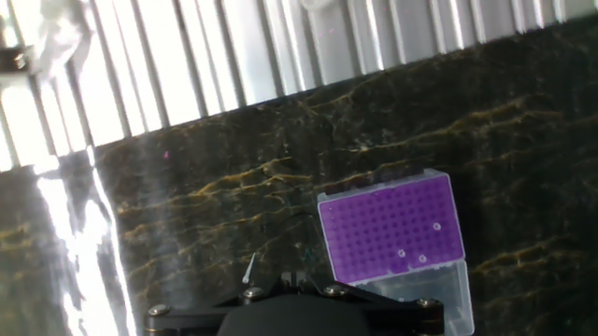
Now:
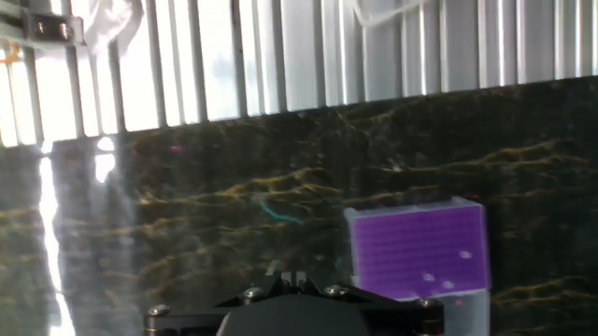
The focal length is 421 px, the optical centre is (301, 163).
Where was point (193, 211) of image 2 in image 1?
[169, 214]
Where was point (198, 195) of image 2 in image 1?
[172, 198]
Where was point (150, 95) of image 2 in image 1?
[112, 108]
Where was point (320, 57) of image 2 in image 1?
[271, 47]
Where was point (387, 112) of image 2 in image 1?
[347, 93]
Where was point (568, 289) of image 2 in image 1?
[558, 249]
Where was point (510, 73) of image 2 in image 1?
[468, 33]
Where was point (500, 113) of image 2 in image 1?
[462, 78]
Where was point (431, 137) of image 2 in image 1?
[394, 112]
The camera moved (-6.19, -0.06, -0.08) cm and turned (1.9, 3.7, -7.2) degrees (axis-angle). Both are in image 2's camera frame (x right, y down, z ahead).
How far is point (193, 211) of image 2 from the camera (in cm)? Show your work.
In image 1: (169, 214)
Lens distortion: small
Corrected for the turn = (169, 214) rotated by (-1.9, -3.7, 7.2) degrees = (131, 210)
Parallax in x = 131 − 193 = -62 px
Pixels from centre = 131 − 301 = -170 px
Depth = (focal length × move right − pixels from centre × move ahead) ÷ parallax = (421 × (-6.19) − (-170) × (-0.08)) ÷ (-62) = (-2605.99 − 13.6) ÷ (-62) = -2619.59 ÷ (-62) = 42.3 cm
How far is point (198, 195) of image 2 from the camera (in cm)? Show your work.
In image 1: (172, 198)
Lens distortion: small
Corrected for the turn = (172, 198) rotated by (-1.9, -3.7, 7.2) degrees = (137, 194)
Parallax in x = 137 − 198 = -61 px
Pixels from centre = 137 − 301 = -164 px
Depth = (focal length × move right − pixels from centre × move ahead) ÷ parallax = (421 × (-6.19) − (-164) × (-0.08)) ÷ (-61) = (-2605.99 − 13.12) ÷ (-61) = -2619.11 ÷ (-61) = 42.9 cm
